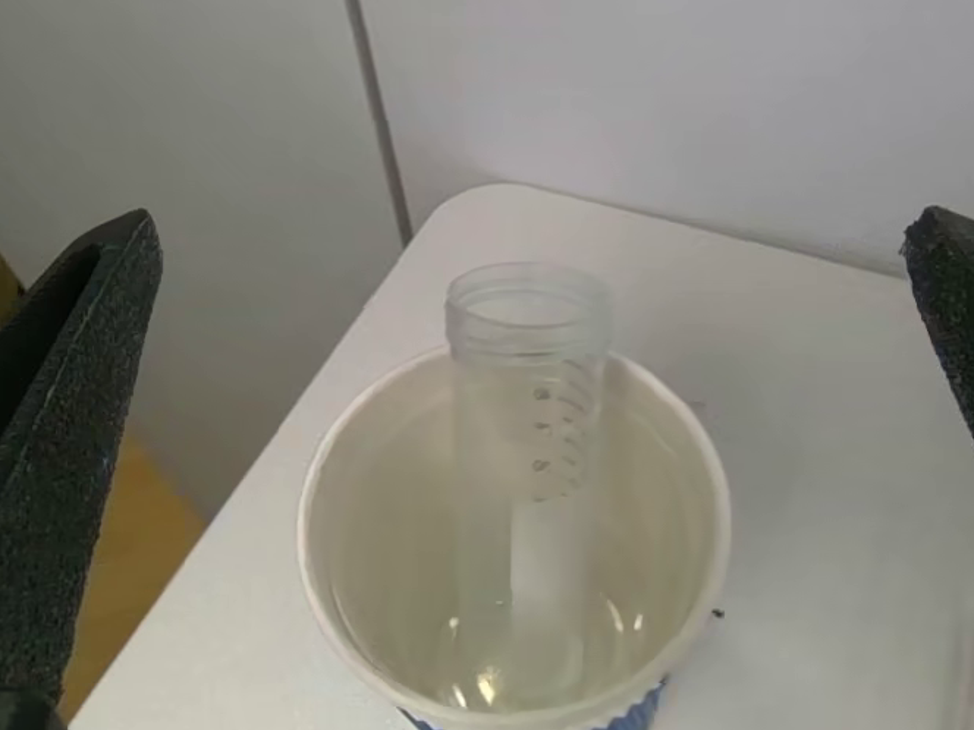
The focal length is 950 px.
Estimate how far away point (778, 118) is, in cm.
30.3
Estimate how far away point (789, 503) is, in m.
0.279
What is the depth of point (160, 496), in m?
1.178
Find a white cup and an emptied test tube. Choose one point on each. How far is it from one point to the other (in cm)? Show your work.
White cup: at (379, 487), depth ≈ 20.3 cm
Emptied test tube: at (508, 509), depth ≈ 19.4 cm
Gap across the image ≈ 2.7 cm
Depth gap = 20.3 - 19.4 = 0.9 cm
Distance = √(gap across the image² + depth gap²) = √(2.7² + 0.9²) = 2.8 cm
